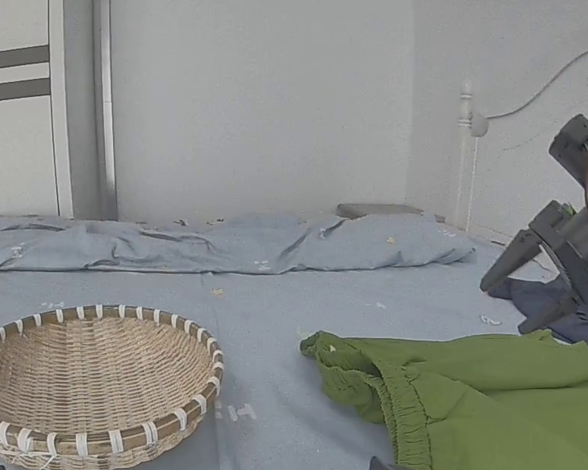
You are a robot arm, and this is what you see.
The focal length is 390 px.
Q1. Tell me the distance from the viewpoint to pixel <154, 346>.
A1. Roughly 0.47 meters

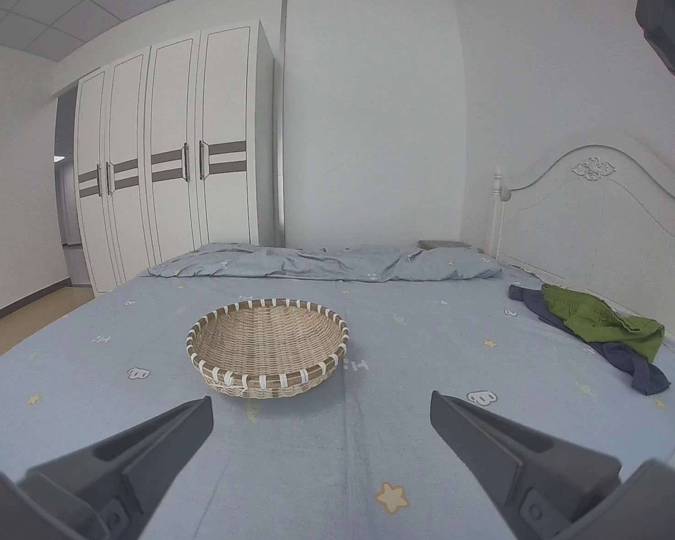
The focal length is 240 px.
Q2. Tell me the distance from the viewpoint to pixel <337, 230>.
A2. Roughly 1.95 meters

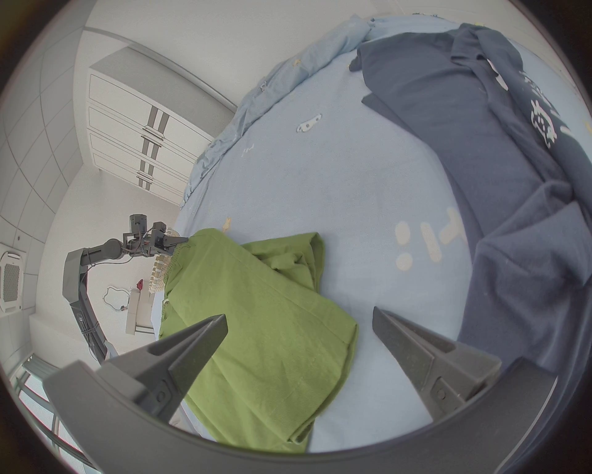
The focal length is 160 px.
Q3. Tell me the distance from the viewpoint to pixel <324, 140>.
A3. Roughly 0.19 meters

